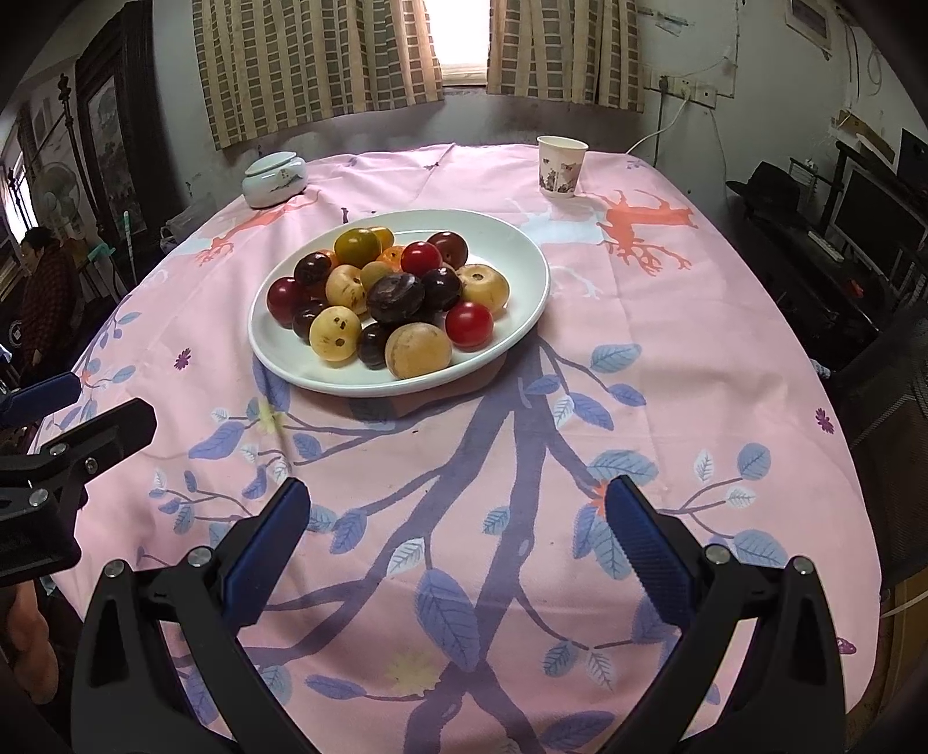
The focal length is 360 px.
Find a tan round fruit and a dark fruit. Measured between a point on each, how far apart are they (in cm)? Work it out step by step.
Tan round fruit: at (417, 349), depth ≈ 21.3 cm
Dark fruit: at (398, 294), depth ≈ 22.6 cm
Gap in the image plane ≈ 4.0 cm
Depth gap = 22.6 - 21.3 = 1.3 cm
Total distance = √(gap in the image plane² + depth gap²) = √(4.0² + 1.3²) = 4.2 cm
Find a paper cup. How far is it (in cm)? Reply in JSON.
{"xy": [562, 155], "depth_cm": 39.8}
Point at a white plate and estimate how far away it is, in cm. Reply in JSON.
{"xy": [497, 245], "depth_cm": 32.7}
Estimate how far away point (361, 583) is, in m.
0.159
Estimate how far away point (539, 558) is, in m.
0.164
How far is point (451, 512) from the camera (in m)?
0.186
